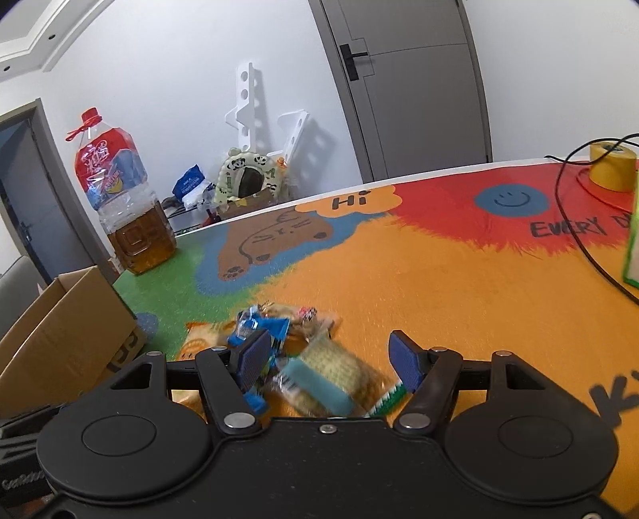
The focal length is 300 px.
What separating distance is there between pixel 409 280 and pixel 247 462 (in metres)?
0.215

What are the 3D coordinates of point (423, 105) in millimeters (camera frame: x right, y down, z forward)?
(562, -929, 1511)

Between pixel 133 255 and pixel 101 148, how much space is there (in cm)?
18.5

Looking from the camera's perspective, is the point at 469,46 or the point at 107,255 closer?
the point at 469,46

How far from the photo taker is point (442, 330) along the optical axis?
7.44 inches

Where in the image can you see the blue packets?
[276,327]

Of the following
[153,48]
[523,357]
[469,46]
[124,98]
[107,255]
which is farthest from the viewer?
[107,255]

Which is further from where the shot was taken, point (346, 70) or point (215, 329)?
point (346, 70)

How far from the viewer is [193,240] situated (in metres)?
0.482

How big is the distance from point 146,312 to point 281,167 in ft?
4.525

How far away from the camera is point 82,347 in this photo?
0.612ft

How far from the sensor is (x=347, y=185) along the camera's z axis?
1.873 m

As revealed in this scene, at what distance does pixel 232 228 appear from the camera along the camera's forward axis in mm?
465

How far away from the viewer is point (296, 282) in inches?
11.28

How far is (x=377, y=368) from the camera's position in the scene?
181 mm

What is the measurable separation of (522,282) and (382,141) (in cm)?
166.8

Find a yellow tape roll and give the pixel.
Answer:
(613, 165)

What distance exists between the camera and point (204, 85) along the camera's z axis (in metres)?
1.534

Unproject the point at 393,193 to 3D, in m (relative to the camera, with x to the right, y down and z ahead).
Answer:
(0.090, -0.096, 0.393)
